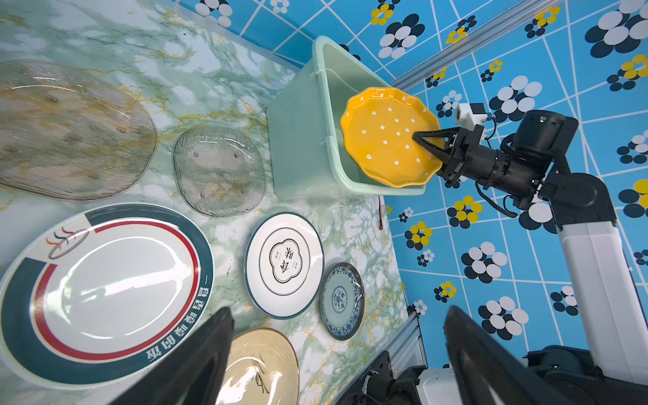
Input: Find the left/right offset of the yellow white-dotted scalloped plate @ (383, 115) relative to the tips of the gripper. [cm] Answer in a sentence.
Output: With respect to the gripper tips, the lateral displacement of the yellow white-dotted scalloped plate @ (383, 115) is 9.4 centimetres to the right.
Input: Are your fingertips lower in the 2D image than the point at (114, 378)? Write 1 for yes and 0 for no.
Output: 0.
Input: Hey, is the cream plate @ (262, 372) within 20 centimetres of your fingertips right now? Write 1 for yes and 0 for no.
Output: 0
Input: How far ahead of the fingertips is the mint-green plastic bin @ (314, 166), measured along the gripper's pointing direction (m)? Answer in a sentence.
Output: Looking down the gripper's axis, the fingertips are behind the mint-green plastic bin @ (314, 166) by 0.279 metres.
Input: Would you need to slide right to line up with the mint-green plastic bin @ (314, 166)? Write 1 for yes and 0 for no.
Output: 0
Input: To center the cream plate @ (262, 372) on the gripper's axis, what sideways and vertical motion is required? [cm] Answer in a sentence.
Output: The in-plane displacement from the gripper axis to the cream plate @ (262, 372) amounts to 11.7 centimetres to the left and 32.2 centimetres down.
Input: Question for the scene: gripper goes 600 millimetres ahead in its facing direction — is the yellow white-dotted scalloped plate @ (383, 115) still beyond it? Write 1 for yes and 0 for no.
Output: 0
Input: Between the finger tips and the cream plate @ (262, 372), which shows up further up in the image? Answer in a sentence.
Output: The finger tips are further up in the image.
